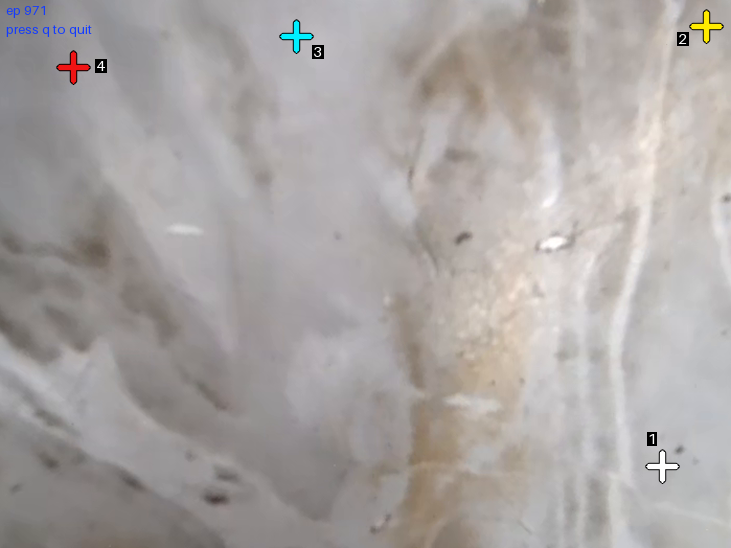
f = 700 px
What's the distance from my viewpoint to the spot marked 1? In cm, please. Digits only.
8.8
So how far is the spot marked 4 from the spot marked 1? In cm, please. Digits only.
7.9
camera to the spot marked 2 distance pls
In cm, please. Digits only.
7.6
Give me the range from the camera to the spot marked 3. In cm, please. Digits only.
7.1
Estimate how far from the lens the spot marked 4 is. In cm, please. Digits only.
6.9
